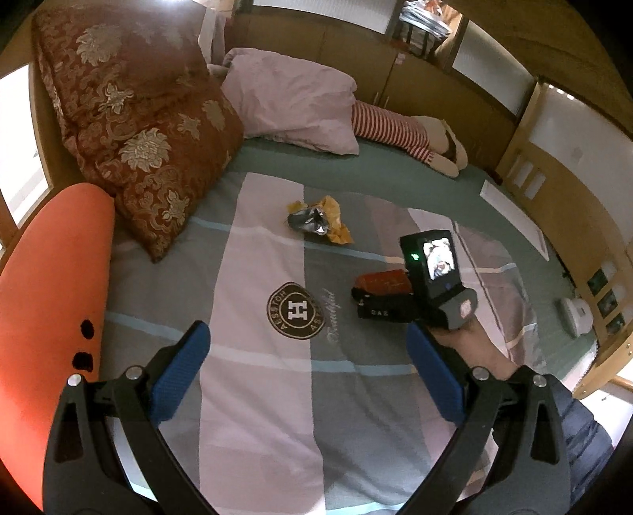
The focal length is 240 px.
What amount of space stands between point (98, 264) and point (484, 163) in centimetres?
196.0

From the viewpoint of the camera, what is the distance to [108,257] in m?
0.23

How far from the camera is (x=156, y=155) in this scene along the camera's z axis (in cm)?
27.6

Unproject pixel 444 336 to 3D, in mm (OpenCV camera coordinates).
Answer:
(153, 90, 228)

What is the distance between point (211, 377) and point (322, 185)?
464mm

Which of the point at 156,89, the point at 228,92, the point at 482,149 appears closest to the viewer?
the point at 156,89

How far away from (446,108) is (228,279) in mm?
1475

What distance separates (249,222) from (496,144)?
5.788ft

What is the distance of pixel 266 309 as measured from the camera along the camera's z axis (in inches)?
12.24

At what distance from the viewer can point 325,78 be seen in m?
0.72

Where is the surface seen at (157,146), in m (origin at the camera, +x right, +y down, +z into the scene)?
(-0.214, -0.155, 0.276)

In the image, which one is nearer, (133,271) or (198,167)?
(133,271)

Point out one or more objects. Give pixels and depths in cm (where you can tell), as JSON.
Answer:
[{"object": "striped soft toy", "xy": [396, 131], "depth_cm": 86.6}, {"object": "brown floral cushion", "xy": [135, 119], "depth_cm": 23.9}, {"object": "lilac pillow", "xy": [293, 103], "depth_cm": 64.1}, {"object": "wooden bed rail", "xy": [554, 190]}, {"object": "bed cover", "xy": [257, 396], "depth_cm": 23.0}]

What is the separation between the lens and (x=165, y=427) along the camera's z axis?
0.17 m

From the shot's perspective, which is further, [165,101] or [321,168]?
[321,168]

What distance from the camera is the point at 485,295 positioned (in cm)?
43.7

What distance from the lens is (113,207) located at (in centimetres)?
26.1

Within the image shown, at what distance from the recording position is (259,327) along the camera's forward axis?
291mm
